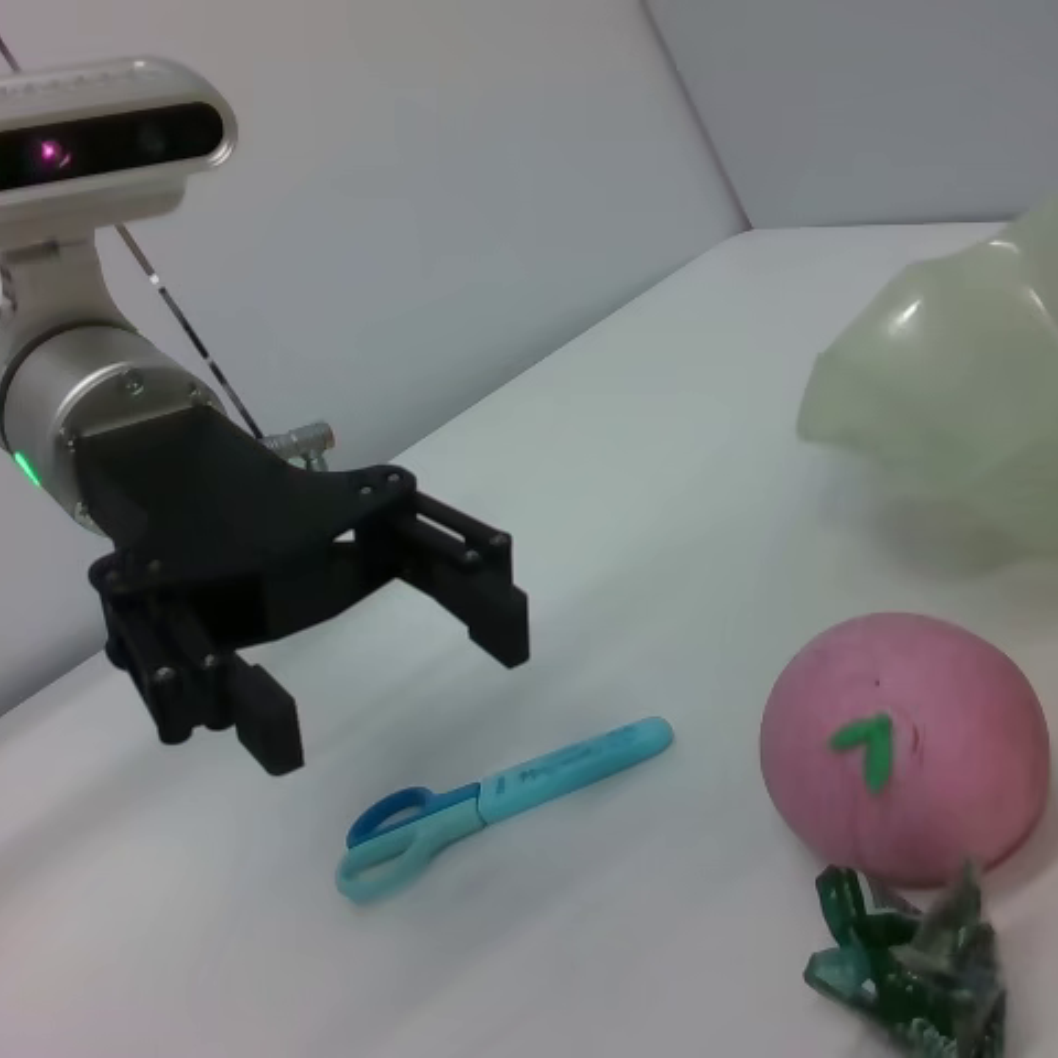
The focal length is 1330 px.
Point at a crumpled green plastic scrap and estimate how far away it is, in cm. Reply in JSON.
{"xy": [911, 962], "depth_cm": 28.4}
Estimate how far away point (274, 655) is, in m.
0.665
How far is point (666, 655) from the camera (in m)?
0.484
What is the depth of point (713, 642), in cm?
47.6
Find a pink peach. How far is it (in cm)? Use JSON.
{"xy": [904, 748], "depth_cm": 31.1}
